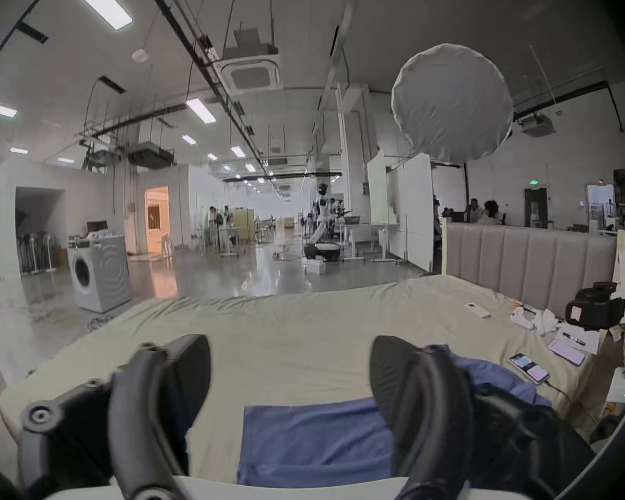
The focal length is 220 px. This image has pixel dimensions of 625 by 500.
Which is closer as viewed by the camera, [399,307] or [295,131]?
[399,307]

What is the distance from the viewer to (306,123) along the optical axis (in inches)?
281.28

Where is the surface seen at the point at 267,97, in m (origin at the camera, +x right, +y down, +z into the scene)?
(-1.343, -4.878, 5.839)

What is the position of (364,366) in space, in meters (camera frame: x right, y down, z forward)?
(0.158, 0.340, 0.583)

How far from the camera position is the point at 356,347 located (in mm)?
690

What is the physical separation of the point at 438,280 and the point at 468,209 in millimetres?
767

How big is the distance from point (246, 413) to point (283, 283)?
2.72m

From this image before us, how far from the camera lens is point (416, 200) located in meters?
3.23

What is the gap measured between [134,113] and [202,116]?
3630 millimetres

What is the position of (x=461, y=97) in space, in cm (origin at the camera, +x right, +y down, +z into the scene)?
(95.0, -90.8, 94.4)

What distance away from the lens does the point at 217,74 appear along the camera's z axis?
2484 millimetres

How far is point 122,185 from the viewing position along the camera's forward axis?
5.06 metres

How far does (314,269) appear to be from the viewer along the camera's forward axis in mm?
3544

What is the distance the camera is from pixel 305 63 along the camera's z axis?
4413 mm

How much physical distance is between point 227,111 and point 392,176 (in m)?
4.03

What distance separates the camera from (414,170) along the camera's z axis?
3140 mm

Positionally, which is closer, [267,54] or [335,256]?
[267,54]

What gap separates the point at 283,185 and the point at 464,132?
6.49 m

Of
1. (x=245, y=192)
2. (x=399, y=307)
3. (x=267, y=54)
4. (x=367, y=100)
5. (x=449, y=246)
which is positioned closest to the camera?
(x=399, y=307)

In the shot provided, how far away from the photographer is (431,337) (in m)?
0.68

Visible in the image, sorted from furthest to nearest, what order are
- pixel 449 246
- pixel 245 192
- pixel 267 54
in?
pixel 245 192 > pixel 267 54 > pixel 449 246

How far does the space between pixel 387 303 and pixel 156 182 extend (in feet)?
25.30
